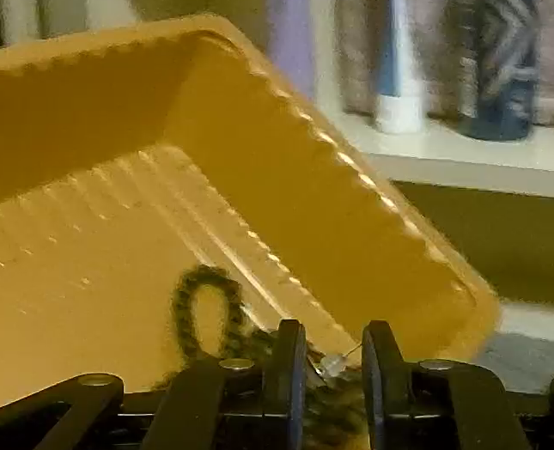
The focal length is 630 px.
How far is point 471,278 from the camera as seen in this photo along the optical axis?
295 mm

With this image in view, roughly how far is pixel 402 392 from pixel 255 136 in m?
0.245

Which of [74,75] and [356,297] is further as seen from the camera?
[356,297]

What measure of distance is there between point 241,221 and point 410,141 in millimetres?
101

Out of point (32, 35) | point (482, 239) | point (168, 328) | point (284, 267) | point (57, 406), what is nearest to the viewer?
point (57, 406)

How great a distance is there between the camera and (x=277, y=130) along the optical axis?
1.056ft

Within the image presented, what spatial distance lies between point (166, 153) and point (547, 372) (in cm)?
22.4

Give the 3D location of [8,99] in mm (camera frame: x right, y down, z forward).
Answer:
(-111, -49, 242)

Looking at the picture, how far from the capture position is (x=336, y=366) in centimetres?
29.8

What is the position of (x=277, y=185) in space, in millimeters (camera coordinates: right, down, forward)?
(0, -20, 327)

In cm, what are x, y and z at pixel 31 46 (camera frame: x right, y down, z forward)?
(-10.4, -7.2, 24.5)

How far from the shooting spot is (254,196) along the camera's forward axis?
333mm

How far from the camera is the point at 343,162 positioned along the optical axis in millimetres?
311

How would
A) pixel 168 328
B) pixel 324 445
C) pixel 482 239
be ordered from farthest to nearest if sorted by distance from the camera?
pixel 482 239 → pixel 168 328 → pixel 324 445

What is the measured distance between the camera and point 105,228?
0.290 m

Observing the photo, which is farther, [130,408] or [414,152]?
[414,152]

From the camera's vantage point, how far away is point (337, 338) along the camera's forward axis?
320 mm

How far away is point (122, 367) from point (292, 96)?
157mm

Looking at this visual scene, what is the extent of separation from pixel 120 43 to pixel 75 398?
0.224 metres

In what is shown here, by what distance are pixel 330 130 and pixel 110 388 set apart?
24.3 cm

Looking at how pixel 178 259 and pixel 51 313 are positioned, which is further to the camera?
pixel 178 259

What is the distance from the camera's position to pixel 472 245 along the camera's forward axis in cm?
40.1

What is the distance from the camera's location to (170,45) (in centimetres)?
30.3
